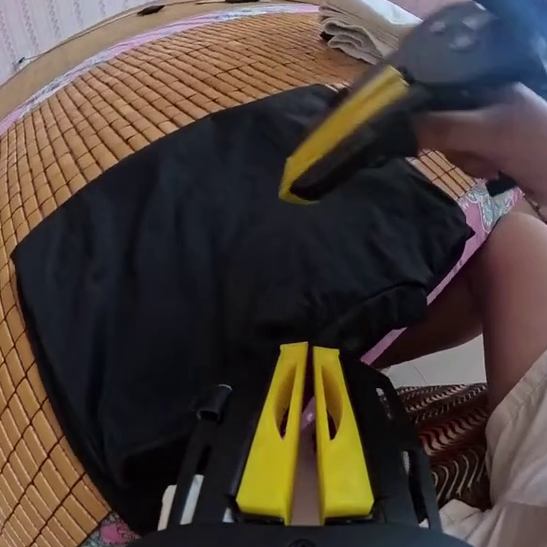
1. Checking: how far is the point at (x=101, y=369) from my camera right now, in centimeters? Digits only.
22.5
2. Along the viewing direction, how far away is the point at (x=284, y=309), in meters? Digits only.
0.260
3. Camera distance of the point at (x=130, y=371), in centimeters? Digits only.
22.7
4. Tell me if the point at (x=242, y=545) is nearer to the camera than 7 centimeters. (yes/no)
yes
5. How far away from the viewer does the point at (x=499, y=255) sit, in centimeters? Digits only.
32.8
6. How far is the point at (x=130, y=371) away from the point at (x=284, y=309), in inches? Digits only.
6.5
